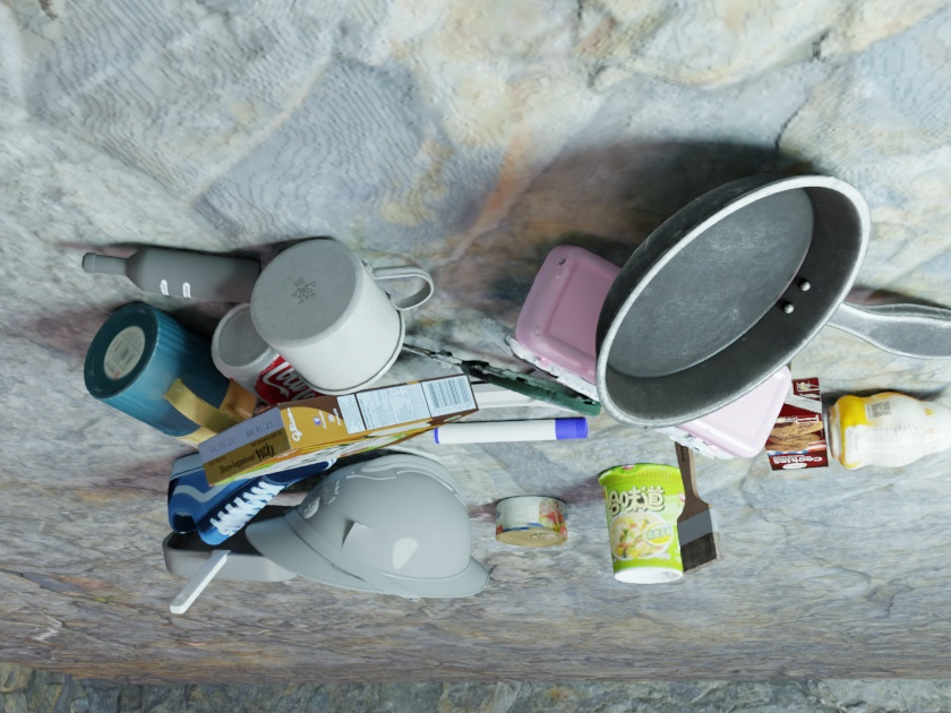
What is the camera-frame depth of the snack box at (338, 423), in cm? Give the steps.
Edges: (200, 455), (475, 397)
Actual size across the line of sight ~ 20.8 cm
Size in pixels = sqrt((475 - 200)**2 + (455 - 397)**2) = 281 px
Focal length ~ 1040 px
Depth = focal length * actual size / size in pixels = 1040 * 20.8 / 281 = 77.0 cm
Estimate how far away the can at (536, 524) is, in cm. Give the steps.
Edges: (495, 521), (565, 521)
Actual size across the line of sight ~ 8.2 cm
Size in pixels = 565 - 495 = 70 px
Depth = focal length * actual size / size in pixels = 1040 * 8.2 / 70 = 121.8 cm
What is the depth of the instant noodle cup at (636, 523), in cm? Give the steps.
Edges: (642, 463), (642, 584)
Actual size across the line of sight ~ 12.7 cm
Size in pixels = 584 - 463 = 121 px
Depth = focal length * actual size / size in pixels = 1040 * 12.7 / 121 = 109.2 cm
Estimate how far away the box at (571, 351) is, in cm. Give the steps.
Edges: (530, 289), (774, 425)
Actual size across the line of sight ~ 19.4 cm
Size in pixels = sqrt((774 - 530)**2 + (425 - 289)**2) = 279 px
Depth = focal length * actual size / size in pixels = 1040 * 19.4 / 279 = 72.3 cm
